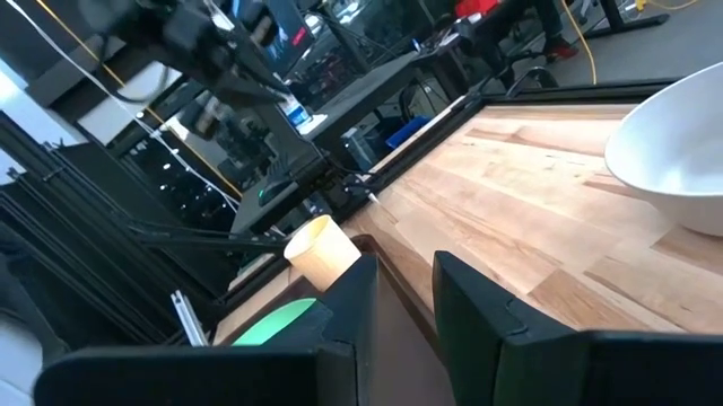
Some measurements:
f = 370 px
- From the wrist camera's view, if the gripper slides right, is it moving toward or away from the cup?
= away from
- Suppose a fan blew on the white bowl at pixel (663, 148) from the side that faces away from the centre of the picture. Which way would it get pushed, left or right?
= left
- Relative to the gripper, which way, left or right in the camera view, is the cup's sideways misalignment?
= left
